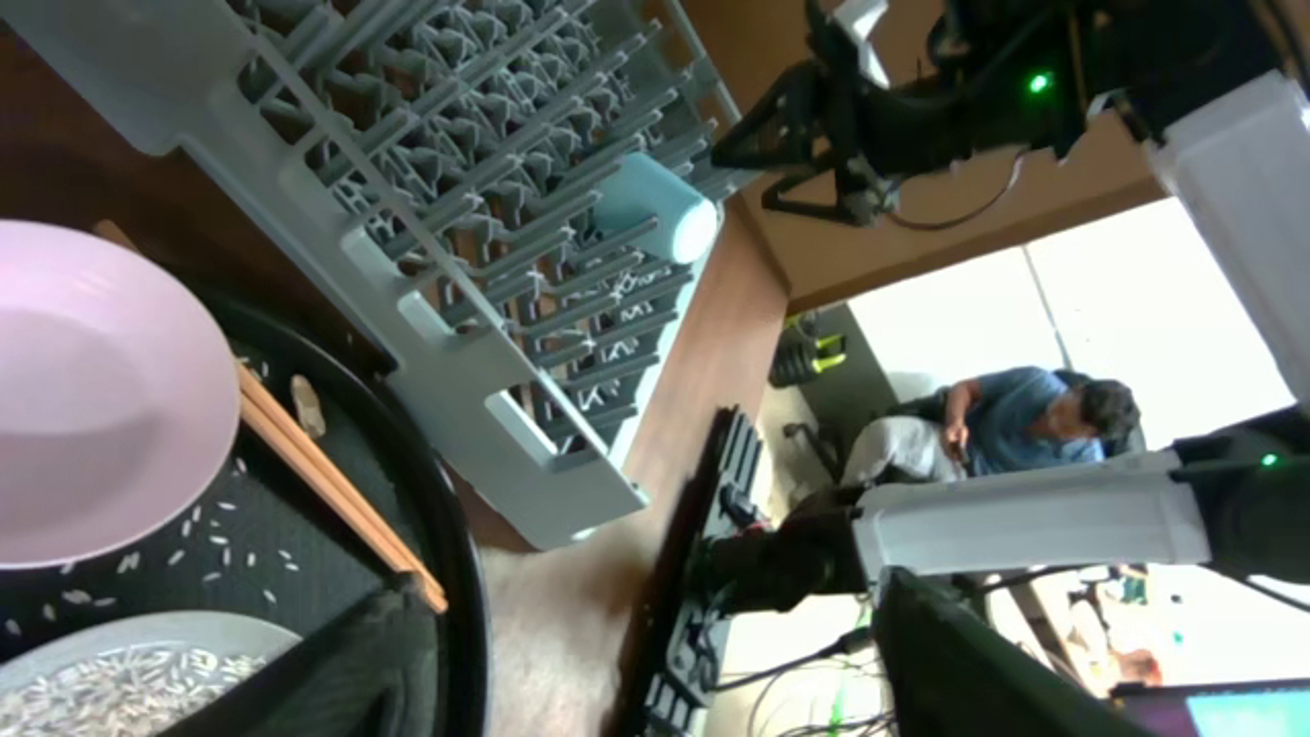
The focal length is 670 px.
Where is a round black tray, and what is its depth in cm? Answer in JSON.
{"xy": [267, 514], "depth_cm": 31.3}
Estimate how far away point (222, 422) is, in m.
0.273
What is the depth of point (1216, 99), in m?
0.319
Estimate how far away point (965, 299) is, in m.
2.855
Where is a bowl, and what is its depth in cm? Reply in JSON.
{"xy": [119, 392], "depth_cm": 27.4}
